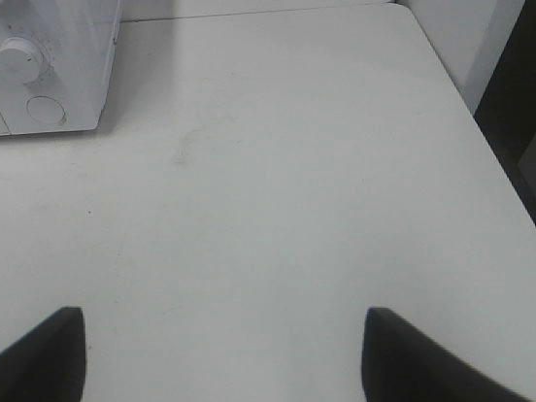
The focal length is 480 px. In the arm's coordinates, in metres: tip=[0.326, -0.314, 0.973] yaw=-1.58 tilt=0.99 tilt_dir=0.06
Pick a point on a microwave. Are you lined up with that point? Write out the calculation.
Microwave: pixel (13, 58)
Going straight down, the gripper lands: below the picture
Offset right in the picture ≈ -0.196 m
Offset up in the picture ≈ 0.320 m
Picture right, in the arm's axes = (cos(yaw), sin(yaw)) = (cos(-1.58), sin(-1.58)) = (-0.009, -1.000)
Picture up, in the arm's axes = (-sin(yaw), cos(yaw)) = (1.000, -0.009)
Move = offset right * picture right + offset up * picture up = -0.196 * (-0.009, -1.000) + 0.320 * (1.000, -0.009) = (0.322, 0.193) m
Target = tip + move = (0.326, -0.314) + (0.322, 0.193) = (0.648, -0.121) m
Distance to move = sqrt(0.322^2 + 0.193^2) = 0.375 m
Lined up (within 0.02 m)? 0.375 >= 0.02, so no
